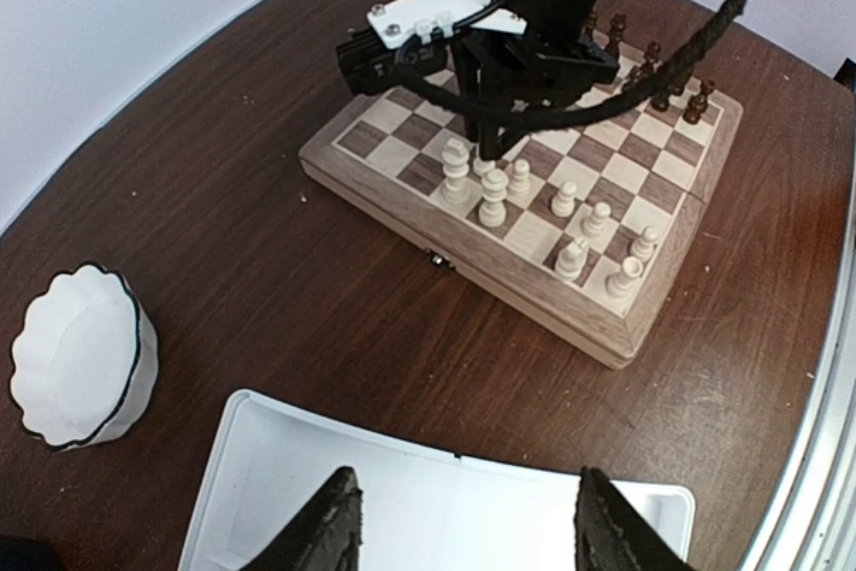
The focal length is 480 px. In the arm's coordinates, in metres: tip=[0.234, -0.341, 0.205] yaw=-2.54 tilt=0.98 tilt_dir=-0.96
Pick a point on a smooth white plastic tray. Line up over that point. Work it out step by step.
Smooth white plastic tray: pixel (441, 510)
Where the gripper would land: (471, 503)
Gap right in the picture ≈ -0.018 m
Gap up in the picture ≈ -0.005 m
Picture right, in the arm's axes = (cos(yaw), sin(yaw)) = (cos(-2.54), sin(-2.54)) = (-0.824, -0.566)
Picture up, in the arm's axes = (-sin(yaw), cos(yaw)) = (0.566, -0.824)
Move = gap right × picture right + gap up × picture up = -0.018 × (-0.824, -0.566) + (-0.005) × (0.566, -0.824) = (0.012, 0.014) m
Target = tip + move = (0.234, -0.341) + (0.012, 0.014) = (0.246, -0.327) m
Distance to move = √(0.012² + 0.014²) = 0.018 m
Lined up already (within 0.02 m)? 0.018 < 0.02, so yes
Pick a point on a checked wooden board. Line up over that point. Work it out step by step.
Checked wooden board: pixel (648, 163)
Where the gripper would land: (471, 503)
Gap right in the picture ≈ 0.137 m
Gap up in the picture ≈ 0.235 m
Picture right, in the arm's axes = (cos(yaw), sin(yaw)) = (cos(-2.54), sin(-2.54)) = (-0.824, -0.566)
Picture up, in the arm's axes = (-sin(yaw), cos(yaw)) = (0.566, -0.824)
Move = gap right × picture right + gap up × picture up = 0.137 × (-0.824, -0.566) + 0.235 × (0.566, -0.824) = (0.020, -0.271) m
Target = tip + move = (0.234, -0.341) + (0.020, -0.271) = (0.254, -0.612) m
Distance to move = √(0.020² + (-0.271)²) = 0.272 m
Lined up already (within 0.02 m)? 0.272 ≥ 0.02, so no
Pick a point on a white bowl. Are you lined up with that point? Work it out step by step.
White bowl: pixel (85, 345)
Where the gripper would land: (471, 503)
Gap right in the picture ≈ -0.303 m
Gap up in the picture ≈ 0.078 m
Picture right, in the arm's axes = (cos(yaw), sin(yaw)) = (cos(-2.54), sin(-2.54)) = (-0.824, -0.566)
Picture up, in the arm's axes = (-sin(yaw), cos(yaw)) = (0.566, -0.824)
Move = gap right × picture right + gap up × picture up = -0.303 × (-0.824, -0.566) + 0.078 × (0.566, -0.824) = (0.294, 0.107) m
Target = tip + move = (0.234, -0.341) + (0.294, 0.107) = (0.528, -0.234) m
Distance to move = √(0.294² + 0.107²) = 0.313 m
Lined up (within 0.02 m)? 0.313 ≥ 0.02, so no
